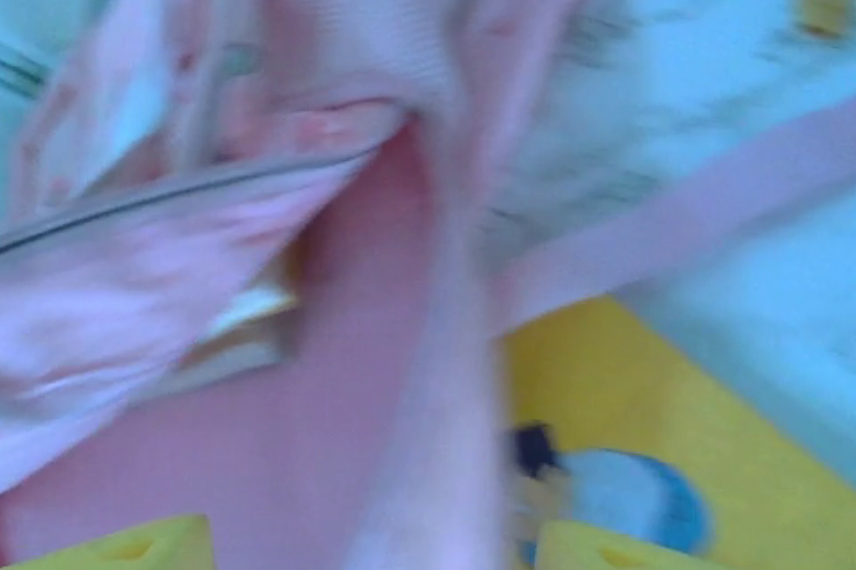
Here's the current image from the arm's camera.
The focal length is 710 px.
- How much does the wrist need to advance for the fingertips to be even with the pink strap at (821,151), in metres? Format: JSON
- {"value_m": 0.149}
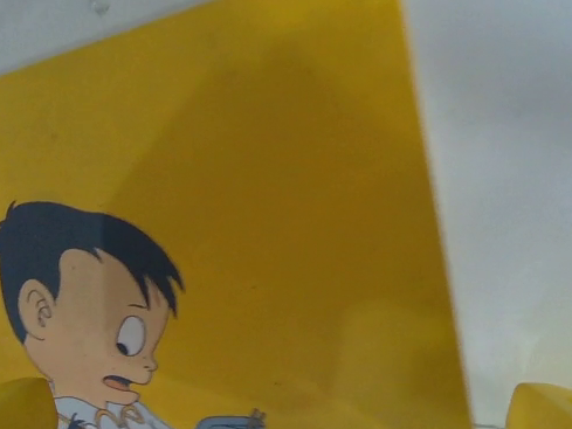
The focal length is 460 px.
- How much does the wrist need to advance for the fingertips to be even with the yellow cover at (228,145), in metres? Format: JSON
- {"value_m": 0.021}
